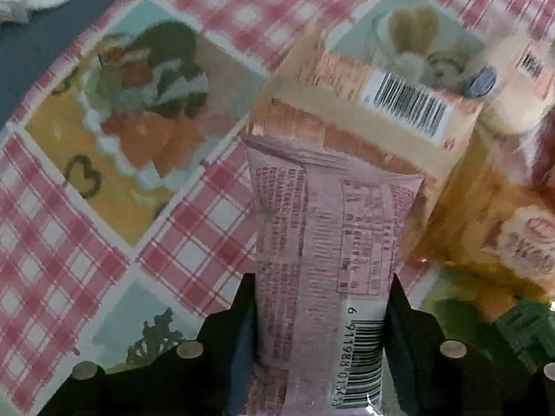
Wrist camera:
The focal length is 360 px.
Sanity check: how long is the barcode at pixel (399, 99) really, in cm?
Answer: 2.9 cm
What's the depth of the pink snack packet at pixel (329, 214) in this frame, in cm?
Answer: 10.0 cm
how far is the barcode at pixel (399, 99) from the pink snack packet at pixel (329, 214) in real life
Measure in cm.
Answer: 6.7 cm
